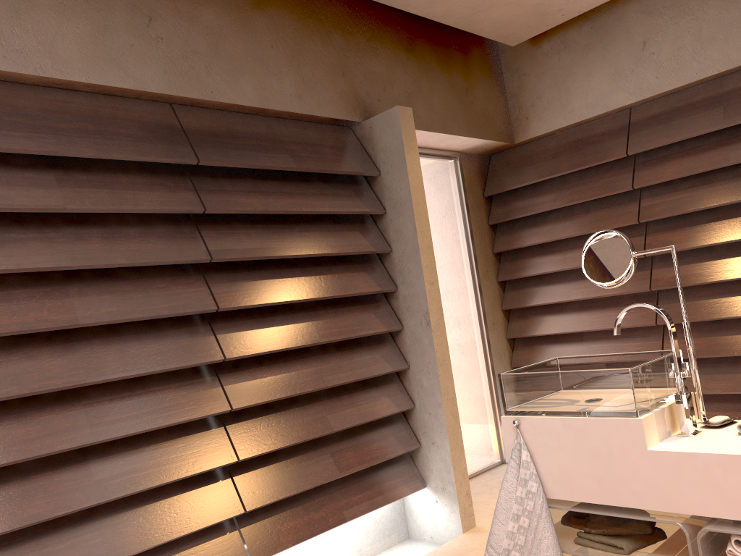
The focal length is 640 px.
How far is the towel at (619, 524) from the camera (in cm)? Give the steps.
Edges: (585, 523), (652, 531)
True span ≈ 19.4 cm
Span in pixels = sqrt((652 - 585)^2 + (531 - 523)^2) = 67 px
Depth = focal length * true span / span in pixels = 640 * 19.4 / 67 = 185.3 cm
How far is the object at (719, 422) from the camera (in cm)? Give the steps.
Edges: (698, 426), (733, 418)
True span ≈ 9.8 cm
Span in pixels = sqrt((733 - 698)^2 + (426 - 418)^2) = 36 px
Depth = focal length * true span / span in pixels = 640 * 9.8 / 36 = 174.2 cm
